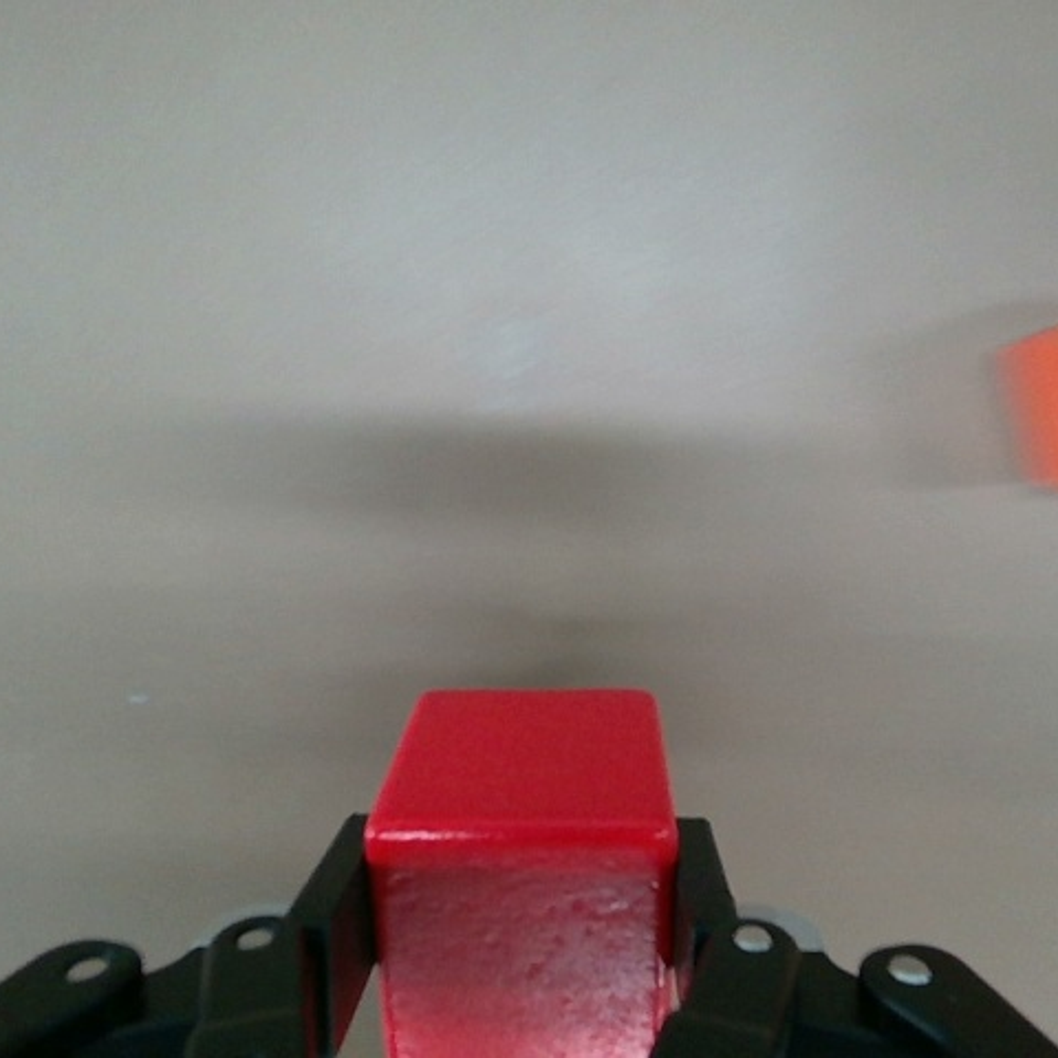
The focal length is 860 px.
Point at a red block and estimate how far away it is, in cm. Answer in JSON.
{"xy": [521, 825], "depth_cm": 13.9}
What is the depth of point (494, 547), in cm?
28.9
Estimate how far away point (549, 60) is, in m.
0.258
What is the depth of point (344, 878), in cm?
13.3
